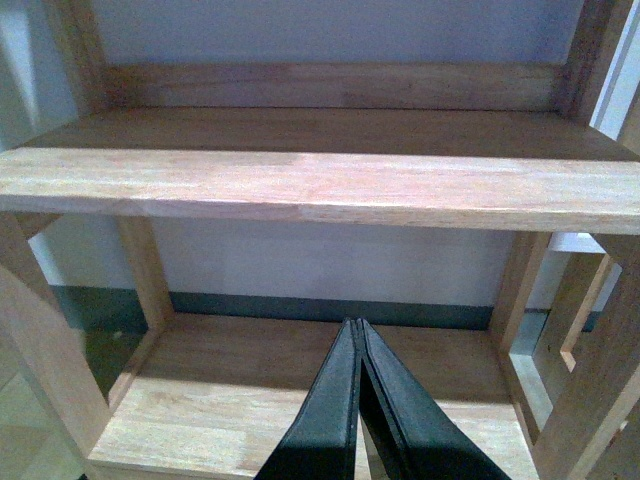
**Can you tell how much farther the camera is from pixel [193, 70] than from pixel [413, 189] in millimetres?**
208mm

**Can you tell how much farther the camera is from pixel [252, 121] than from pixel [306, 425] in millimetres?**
407mm

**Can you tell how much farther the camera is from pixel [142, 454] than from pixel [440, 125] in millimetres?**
96mm

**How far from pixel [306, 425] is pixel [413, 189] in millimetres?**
263mm

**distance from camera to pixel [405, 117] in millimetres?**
479mm

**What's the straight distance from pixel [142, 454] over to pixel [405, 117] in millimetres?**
570mm

